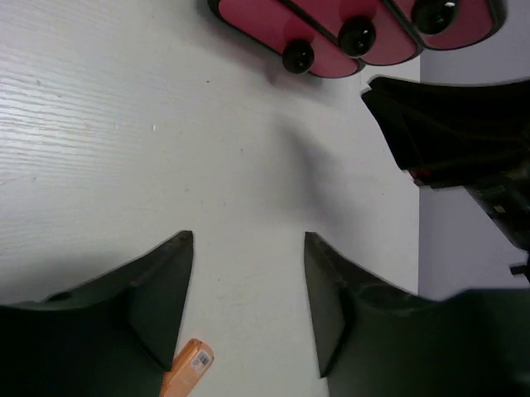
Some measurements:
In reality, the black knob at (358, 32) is 2.8 centimetres wide.
